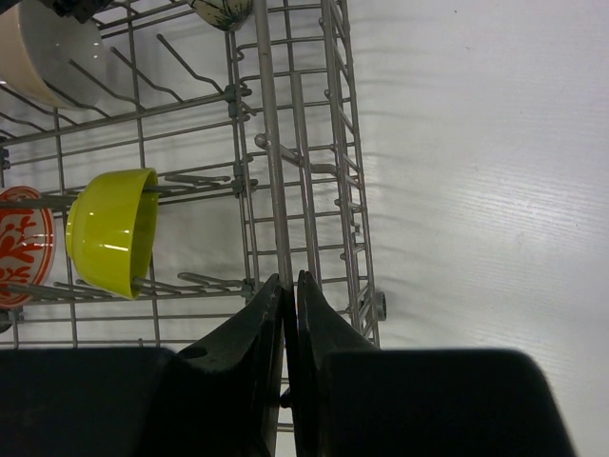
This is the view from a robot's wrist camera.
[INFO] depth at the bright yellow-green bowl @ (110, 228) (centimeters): 27
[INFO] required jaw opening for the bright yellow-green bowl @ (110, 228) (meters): 0.07
